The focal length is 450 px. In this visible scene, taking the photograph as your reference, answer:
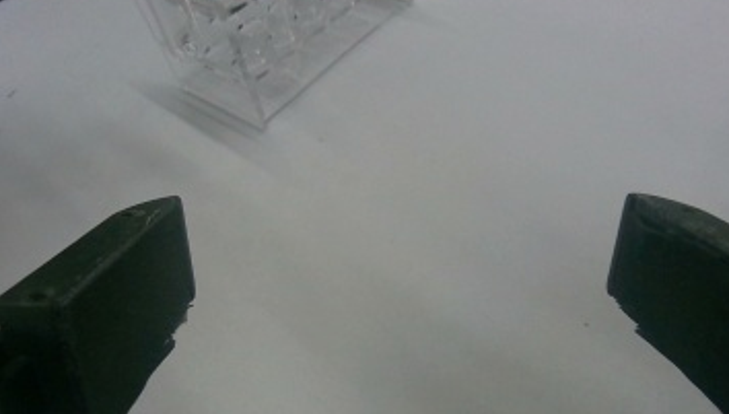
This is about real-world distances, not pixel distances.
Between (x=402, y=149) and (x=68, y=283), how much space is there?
0.189 m

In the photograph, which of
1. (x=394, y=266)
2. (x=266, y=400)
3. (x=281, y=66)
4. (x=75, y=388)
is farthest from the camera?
(x=281, y=66)

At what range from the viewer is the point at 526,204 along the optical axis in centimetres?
20.5

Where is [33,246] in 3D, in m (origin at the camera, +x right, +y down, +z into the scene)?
(-0.167, 0.020, 0.226)

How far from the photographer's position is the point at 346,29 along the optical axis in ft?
0.998

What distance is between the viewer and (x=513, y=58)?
0.886ft

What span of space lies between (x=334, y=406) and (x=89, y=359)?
11.5cm

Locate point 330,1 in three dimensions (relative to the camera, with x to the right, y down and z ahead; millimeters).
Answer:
(-21, -129, 282)

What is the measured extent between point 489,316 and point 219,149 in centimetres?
17.0

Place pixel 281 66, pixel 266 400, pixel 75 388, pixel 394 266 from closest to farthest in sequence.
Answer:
pixel 75 388 → pixel 266 400 → pixel 394 266 → pixel 281 66

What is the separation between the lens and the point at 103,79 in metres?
0.311

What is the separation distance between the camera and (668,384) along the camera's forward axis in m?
0.152

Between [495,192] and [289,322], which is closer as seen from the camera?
[289,322]

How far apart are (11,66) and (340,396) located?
35.3cm

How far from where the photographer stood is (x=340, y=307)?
185 mm

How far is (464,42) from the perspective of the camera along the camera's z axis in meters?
0.287

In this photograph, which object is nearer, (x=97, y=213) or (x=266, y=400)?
(x=266, y=400)

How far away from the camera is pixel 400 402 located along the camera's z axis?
0.159 metres

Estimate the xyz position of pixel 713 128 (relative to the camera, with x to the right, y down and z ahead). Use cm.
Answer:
(17.3, -3.9, 21.9)

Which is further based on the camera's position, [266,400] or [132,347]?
[266,400]

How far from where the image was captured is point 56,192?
0.814 feet

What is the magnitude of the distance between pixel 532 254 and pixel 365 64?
161 mm

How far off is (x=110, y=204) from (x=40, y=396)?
0.659 feet
